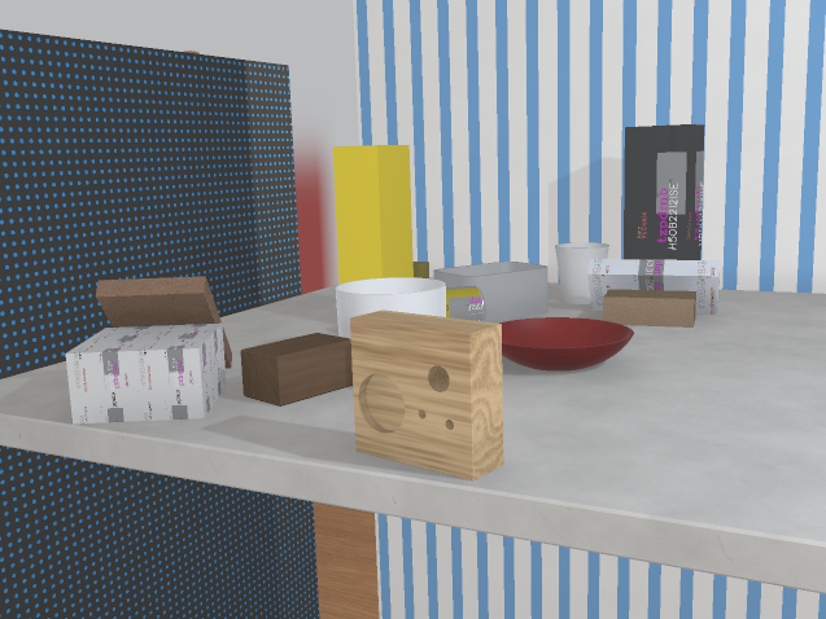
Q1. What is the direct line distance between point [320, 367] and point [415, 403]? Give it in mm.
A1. 209 millimeters

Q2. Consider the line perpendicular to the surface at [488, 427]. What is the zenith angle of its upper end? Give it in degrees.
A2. 90 deg

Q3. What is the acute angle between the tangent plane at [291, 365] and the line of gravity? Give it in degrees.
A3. 0 deg

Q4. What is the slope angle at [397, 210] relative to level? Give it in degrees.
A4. 90 deg

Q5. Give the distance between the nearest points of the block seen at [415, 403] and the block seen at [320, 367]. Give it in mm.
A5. 131 millimeters

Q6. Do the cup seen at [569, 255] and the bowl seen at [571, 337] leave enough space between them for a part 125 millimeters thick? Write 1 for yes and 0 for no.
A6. 1

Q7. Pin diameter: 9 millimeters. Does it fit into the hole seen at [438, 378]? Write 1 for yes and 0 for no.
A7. 1

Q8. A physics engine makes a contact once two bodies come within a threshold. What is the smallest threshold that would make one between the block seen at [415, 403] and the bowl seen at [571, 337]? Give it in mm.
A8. 198 millimeters

